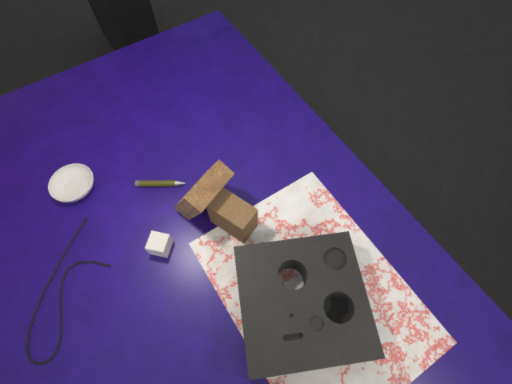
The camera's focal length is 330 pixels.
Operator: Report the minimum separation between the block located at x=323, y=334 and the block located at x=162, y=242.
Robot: 13.0 centimeters
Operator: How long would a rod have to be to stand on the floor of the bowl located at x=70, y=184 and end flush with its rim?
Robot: 2.2 centimeters
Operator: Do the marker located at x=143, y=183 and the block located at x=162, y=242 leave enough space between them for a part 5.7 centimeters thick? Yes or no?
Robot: Yes
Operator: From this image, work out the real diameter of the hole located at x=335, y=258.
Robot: 4.2 centimeters
